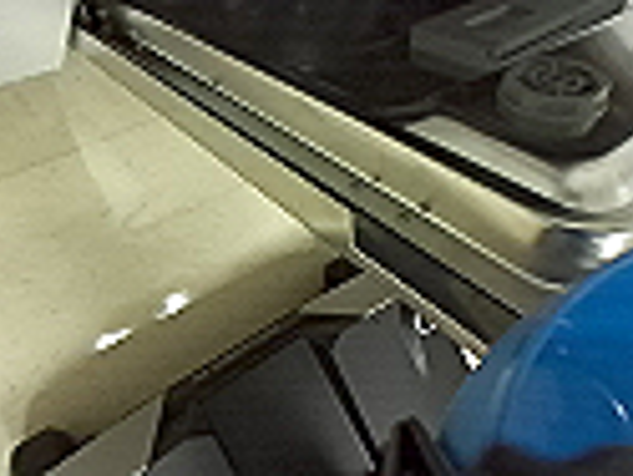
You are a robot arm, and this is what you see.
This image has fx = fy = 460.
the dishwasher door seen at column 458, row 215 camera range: 0.215m.
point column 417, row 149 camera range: 0.221m.
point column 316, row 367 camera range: 0.700m.
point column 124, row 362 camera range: 0.798m.
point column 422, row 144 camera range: 0.222m.
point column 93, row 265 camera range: 0.774m.
